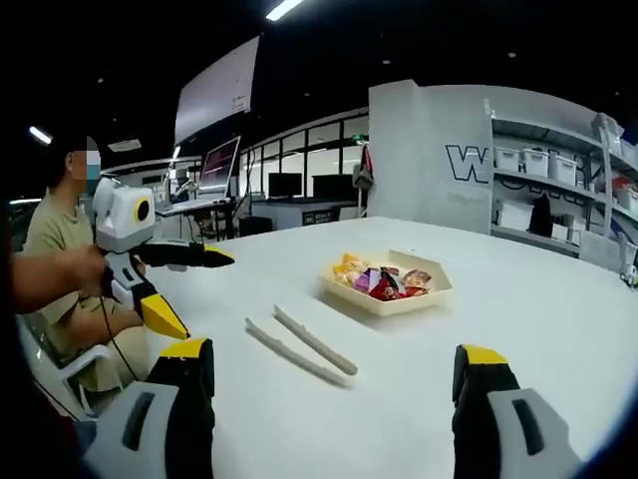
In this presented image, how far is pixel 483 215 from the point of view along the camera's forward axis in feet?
3.149

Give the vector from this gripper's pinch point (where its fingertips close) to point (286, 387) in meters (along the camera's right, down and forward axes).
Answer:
(-0.049, 0.061, 0.021)

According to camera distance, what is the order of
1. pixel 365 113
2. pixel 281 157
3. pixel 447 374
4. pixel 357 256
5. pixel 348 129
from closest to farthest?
1. pixel 447 374
2. pixel 357 256
3. pixel 365 113
4. pixel 348 129
5. pixel 281 157

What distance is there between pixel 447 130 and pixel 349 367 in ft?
9.634

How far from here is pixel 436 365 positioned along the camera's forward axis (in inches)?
6.54

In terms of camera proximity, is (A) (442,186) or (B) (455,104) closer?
(A) (442,186)

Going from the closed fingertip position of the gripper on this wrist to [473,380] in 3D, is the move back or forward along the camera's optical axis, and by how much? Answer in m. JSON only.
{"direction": "back", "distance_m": 0.069}

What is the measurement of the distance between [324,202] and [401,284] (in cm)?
246.6

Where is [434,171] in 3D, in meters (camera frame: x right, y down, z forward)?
(1.321, -1.024, 2.341)

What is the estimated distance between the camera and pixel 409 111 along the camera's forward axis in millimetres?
2206

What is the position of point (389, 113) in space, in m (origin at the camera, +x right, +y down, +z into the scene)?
(0.796, -1.893, 2.372)

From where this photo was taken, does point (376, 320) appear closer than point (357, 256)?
Yes

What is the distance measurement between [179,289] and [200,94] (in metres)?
0.871

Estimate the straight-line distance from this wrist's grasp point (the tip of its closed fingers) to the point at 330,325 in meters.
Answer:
0.119

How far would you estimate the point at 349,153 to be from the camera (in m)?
3.650

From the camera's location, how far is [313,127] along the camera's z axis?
3.964m

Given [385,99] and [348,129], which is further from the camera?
[348,129]

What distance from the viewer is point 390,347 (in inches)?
7.88

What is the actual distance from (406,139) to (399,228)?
2.088 m

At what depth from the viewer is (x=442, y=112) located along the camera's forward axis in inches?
80.46

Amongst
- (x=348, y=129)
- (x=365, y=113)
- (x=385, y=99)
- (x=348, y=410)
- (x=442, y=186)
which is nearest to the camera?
(x=348, y=410)

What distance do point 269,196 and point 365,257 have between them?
2.692 metres

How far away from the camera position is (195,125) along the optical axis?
2.127 ft

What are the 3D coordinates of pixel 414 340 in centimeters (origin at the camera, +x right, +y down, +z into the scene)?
(9.3, 10.1, 20.7)

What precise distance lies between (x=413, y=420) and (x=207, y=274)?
0.411m

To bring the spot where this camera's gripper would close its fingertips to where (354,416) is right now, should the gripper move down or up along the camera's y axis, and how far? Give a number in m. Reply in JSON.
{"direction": "down", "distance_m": 0.069}

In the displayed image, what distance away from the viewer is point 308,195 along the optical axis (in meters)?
4.476
